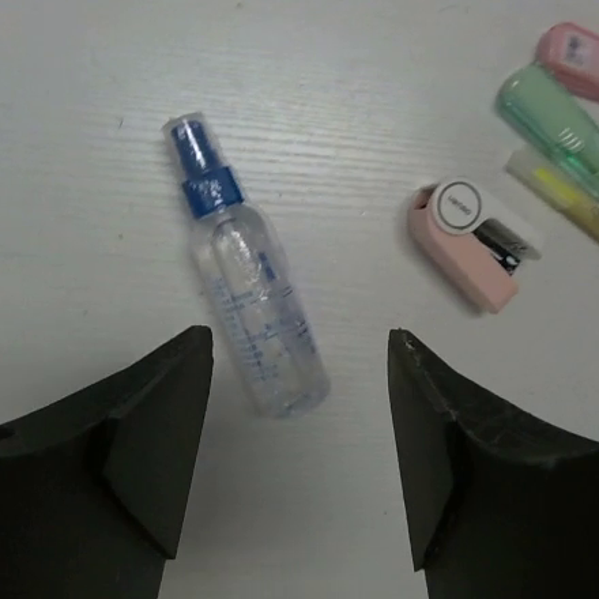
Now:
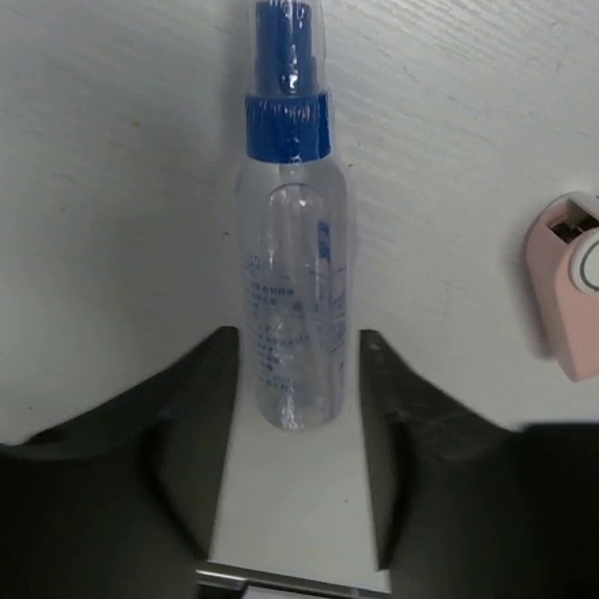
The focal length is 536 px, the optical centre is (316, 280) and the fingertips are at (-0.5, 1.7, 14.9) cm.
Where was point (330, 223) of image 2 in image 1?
[260, 241]
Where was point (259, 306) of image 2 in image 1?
[234, 317]
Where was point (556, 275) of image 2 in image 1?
[429, 230]
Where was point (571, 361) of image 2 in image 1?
[482, 295]
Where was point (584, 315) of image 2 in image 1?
[466, 251]
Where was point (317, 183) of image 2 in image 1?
[241, 216]
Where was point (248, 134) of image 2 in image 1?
[189, 206]
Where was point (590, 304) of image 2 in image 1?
[464, 241]
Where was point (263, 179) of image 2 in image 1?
[205, 229]
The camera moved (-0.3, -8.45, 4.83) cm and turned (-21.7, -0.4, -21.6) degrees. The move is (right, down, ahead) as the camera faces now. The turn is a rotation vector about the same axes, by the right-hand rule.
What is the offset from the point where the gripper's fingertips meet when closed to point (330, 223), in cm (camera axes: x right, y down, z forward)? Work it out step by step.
Same point in image 1: (260, 241)
Lens distortion: small
Without the rotation = (260, 241) rotated by (21.7, 0.4, 21.6) degrees = (319, 5)
Disparity in y = 5 - 223 = -218 px
Pixels from centre = 5 - 280 = -275 px
Depth = (focal length * move down - pixels from centre * move ahead) / disparity = (536 * (-8.45) - (-275) * 4.83) / (-218) = (-4529.2 - (-1328.25)) / (-218) = -3200.95 / (-218) = 14.7 cm
Right of the camera = (x - centre x) * depth / focal length = (330 - 316) * 14.7 / 536 = 0.4 cm
Down from the camera = (y - centre y) * depth / focal length = (223 - 280) * 14.7 / 536 = -1.6 cm
From the fingertips = (right, down, depth) - fingertips = (0.4, -1.6, 14.7) - (-0.5, 1.7, 14.9) = (0.9, -3.3, -0.2) cm
If I closed now, would that point be between the fingertips? no
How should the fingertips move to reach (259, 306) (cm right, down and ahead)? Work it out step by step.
Same point in image 1: (234, 317)
Lens distortion: small
Without the rotation = (234, 317) rotated by (21.7, 0.4, 21.6) degrees = (265, 78)
Disparity in y = 78 - 306 = -228 px
Pixels from centre = 78 - 280 = -202 px
Depth = (focal length * move down - pixels from centre * move ahead) / disparity = (536 * (-8.45) - (-202) * 4.83) / (-228) = (-4529.2 - (-975.66)) / (-228) = -3553.54 / (-228) = 15.6 cm
Right of the camera = (x - centre x) * depth / focal length = (259 - 316) * 15.6 / 536 = -1.7 cm
Down from the camera = (y - centre y) * depth / focal length = (306 - 280) * 15.6 / 536 = 0.8 cm
From the fingertips = (right, down, depth) - fingertips = (-1.7, 0.8, 15.6) - (-0.5, 1.7, 14.9) = (-1.2, -0.9, 0.7) cm
If I closed now, would that point be between the fingertips? maybe
